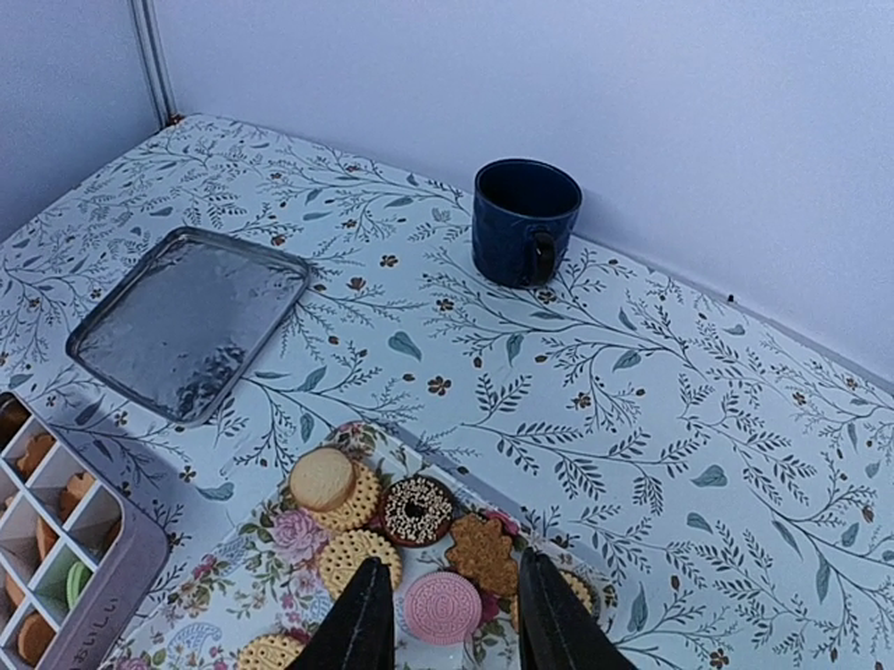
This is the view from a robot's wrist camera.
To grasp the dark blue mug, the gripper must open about 81 millimetres.
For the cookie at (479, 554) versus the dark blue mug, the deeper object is the dark blue mug.
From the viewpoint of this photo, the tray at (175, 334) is 360 millimetres away.
